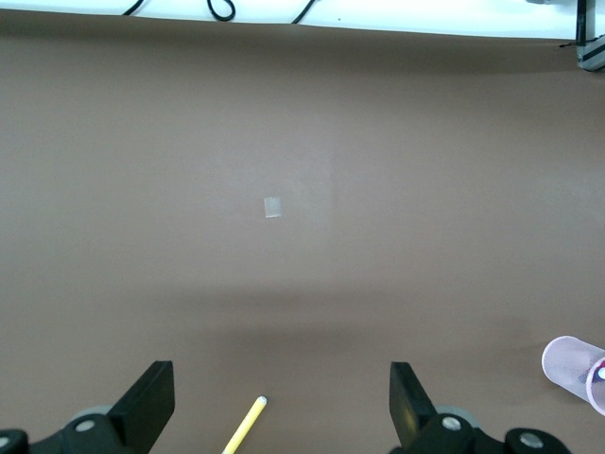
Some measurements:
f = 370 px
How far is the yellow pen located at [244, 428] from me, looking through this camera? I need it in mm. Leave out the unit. 558
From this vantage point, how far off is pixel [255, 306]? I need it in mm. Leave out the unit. 566
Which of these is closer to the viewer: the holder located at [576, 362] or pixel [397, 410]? pixel [397, 410]
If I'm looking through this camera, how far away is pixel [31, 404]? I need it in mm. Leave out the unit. 552
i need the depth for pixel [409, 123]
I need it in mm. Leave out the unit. 574
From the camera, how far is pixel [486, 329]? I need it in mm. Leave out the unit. 585
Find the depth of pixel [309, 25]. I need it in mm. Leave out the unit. 566
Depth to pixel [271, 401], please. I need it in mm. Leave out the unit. 570
